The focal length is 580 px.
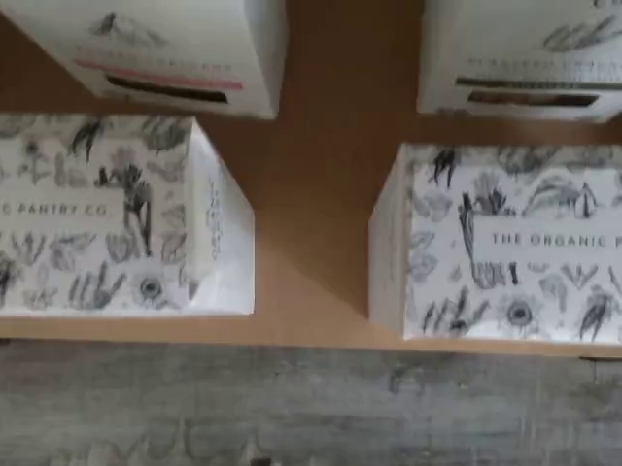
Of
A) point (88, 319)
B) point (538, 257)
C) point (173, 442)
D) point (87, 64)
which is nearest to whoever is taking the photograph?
point (538, 257)

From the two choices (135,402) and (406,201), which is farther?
(135,402)

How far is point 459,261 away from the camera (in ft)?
0.601

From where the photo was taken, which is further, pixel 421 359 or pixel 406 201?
pixel 421 359

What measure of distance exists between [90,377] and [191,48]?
26.5 cm

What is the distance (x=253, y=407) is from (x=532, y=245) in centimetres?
29.6

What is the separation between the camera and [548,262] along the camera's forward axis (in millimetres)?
183

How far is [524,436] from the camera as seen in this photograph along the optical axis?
0.426m

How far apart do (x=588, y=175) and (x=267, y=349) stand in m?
0.295

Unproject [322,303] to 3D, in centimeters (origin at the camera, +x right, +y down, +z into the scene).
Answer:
(0.2, 3.8, 37.0)

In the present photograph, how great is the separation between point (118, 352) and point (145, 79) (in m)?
0.207

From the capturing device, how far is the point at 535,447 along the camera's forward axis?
16.73 inches

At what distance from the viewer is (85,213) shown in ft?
0.613

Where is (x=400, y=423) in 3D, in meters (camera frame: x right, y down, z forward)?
(0.059, 0.131, 0.427)

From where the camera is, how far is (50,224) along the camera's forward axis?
0.187 m

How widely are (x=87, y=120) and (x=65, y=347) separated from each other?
288 mm

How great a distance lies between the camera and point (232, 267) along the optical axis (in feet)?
0.858

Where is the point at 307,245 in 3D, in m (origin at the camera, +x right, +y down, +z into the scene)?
(-0.008, 0.001, 0.374)

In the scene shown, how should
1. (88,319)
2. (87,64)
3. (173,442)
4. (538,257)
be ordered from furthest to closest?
(173,442) → (88,319) → (87,64) → (538,257)

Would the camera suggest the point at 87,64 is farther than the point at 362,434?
No

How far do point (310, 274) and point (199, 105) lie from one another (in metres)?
0.126

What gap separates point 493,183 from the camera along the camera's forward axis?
18.5cm

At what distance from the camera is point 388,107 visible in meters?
0.383
